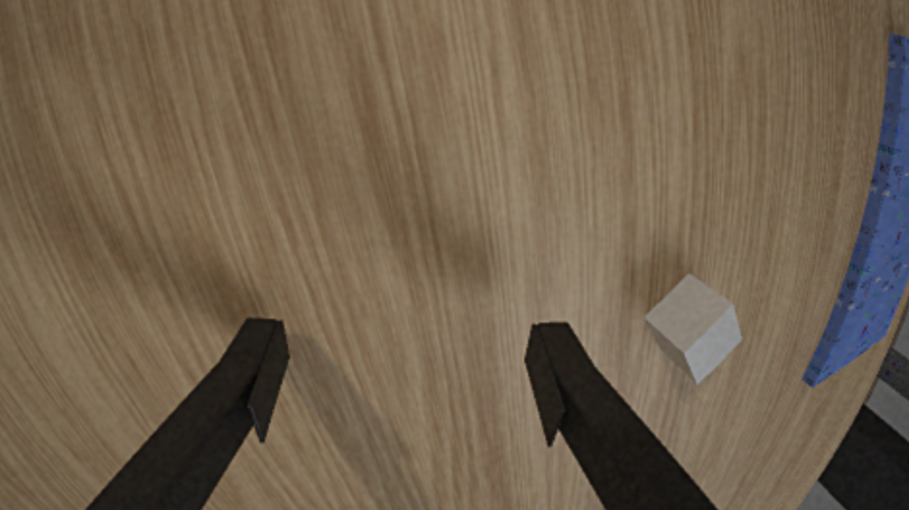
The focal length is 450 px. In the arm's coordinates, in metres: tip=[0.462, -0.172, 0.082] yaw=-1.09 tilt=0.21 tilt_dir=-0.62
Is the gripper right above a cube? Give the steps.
Cube: at (695, 327)
Spot straight below the gripper: (399, 319)
Offset right in the image ≈ 0.095 m
Offset up in the image ≈ -0.007 m
Image right, in the arm's axes = (cos(yaw), sin(yaw)) = (cos(-1.09), sin(-1.09)) = (0.462, -0.887)
Image up, in the arm's axes = (-sin(yaw), cos(yaw)) = (0.887, 0.462)
Move = offset right × image right + offset up × image up = 0.095 × (0.462, -0.887) + (-0.007) × (0.887, 0.462) = (0.038, -0.087) m
New position = tip + move = (0.462, -0.172) + (0.038, -0.087) = (0.500, -0.259) m
Distance to move = √(0.038² + (-0.087)²) = 0.095 m
Lined up (within 0.02 m)? 0.095 ≥ 0.02, so no
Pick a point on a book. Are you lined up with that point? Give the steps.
Book: at (888, 209)
Spot straight below the gripper: (399, 319)
Offset right in the image ≈ 0.288 m
Offset up in the image ≈ 0.022 m
Image right, in the arm's axes = (cos(yaw), sin(yaw)) = (cos(-1.09), sin(-1.09)) = (0.462, -0.887)
Image up, in the arm's axes = (-sin(yaw), cos(yaw)) = (0.887, 0.462)
Move = offset right × image right + offset up × image up = 0.288 × (0.462, -0.887) + 0.022 × (0.887, 0.462) = (0.153, -0.245) m
New position = tip + move = (0.462, -0.172) + (0.153, -0.245) = (0.615, -0.417) m
Distance to move = √(0.153² + (-0.245)²) = 0.289 m
Lined up (within 0.02 m)? 0.289 ≥ 0.02, so no
